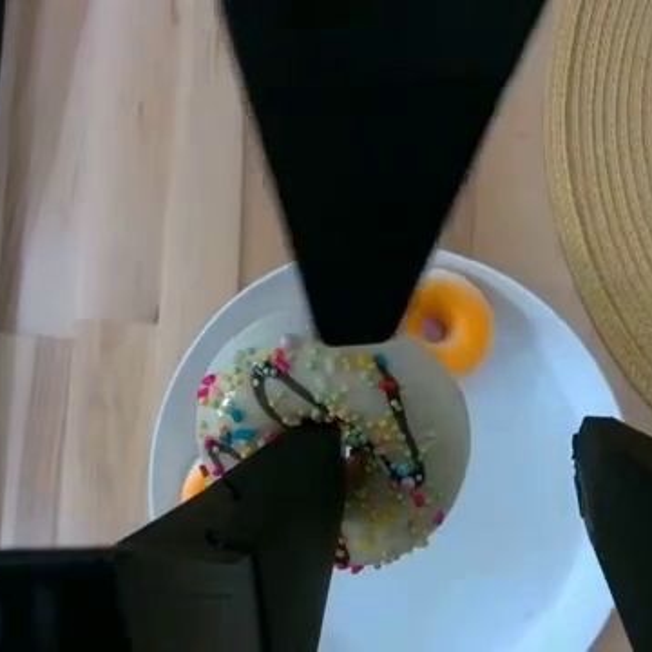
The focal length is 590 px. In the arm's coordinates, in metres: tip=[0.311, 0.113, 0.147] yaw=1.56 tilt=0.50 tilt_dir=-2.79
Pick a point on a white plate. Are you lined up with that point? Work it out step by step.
White plate: at (502, 589)
Spot straight below the gripper: (466, 434)
Offset right in the picture ~ 0.000 m
Offset up in the picture ~ -0.070 m
Picture right, in the arm's axes = (cos(yaw), sin(yaw)) = (cos(1.56), sin(1.56)) = (0.011, 1.000)
Picture up, in the arm's axes = (-sin(yaw), cos(yaw)) = (-1.000, 0.011)
Move = offset right * picture right + offset up * picture up = 0.000 * (0.011, 1.000) + (-0.070) * (-1.000, 0.011) = (0.070, -0.001) m
New position = tip + move = (0.311, 0.113) + (0.070, -0.001) = (0.381, 0.112) m
Length of the move = sqrt(0.070**2 + (-0.001)**2) = 0.070 m
Lined up (within 0.02 m)? 0.070 >= 0.02, so no
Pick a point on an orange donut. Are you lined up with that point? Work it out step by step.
Orange donut: at (450, 310)
Spot straight below the gripper: (466, 434)
Offset right in the picture ~ -0.017 m
Offset up in the picture ~ 0.042 m
Picture right, in the arm's axes = (cos(yaw), sin(yaw)) = (cos(1.56), sin(1.56)) = (0.011, 1.000)
Picture up, in the arm's axes = (-sin(yaw), cos(yaw)) = (-1.000, 0.011)
Move = offset right * picture right + offset up * picture up = -0.017 * (0.011, 1.000) + 0.042 * (-1.000, 0.011) = (-0.042, -0.017) m
New position = tip + move = (0.311, 0.113) + (-0.042, -0.017) = (0.269, 0.096) m
Length of the move = sqrt((-0.042)**2 + (-0.017)**2) = 0.045 m
Lined up (within 0.02 m)? 0.045 >= 0.02, so no
